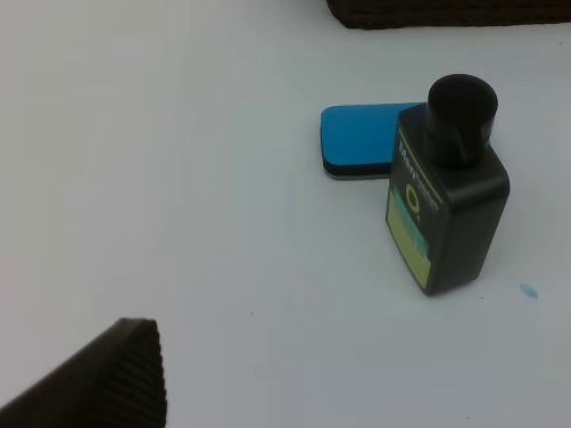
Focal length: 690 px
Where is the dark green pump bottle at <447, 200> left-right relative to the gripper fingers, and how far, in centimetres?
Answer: About 3.8 cm to the right.
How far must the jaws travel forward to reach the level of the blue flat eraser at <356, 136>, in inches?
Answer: Estimated 12.5 in.
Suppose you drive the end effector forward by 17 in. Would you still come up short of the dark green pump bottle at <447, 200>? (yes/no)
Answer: No
